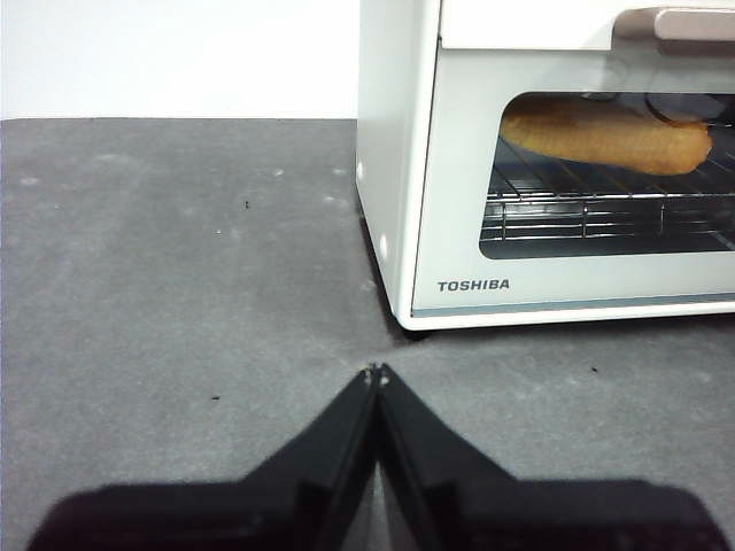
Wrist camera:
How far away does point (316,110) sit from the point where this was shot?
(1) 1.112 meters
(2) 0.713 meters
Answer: (2)
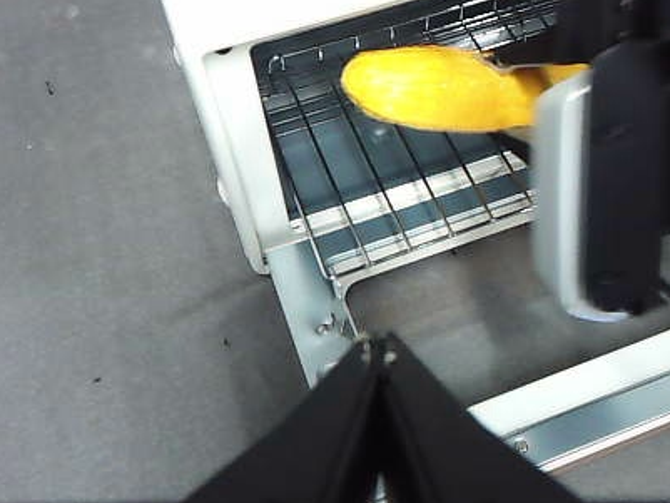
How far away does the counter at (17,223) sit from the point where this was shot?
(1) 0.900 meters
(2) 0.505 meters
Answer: (2)
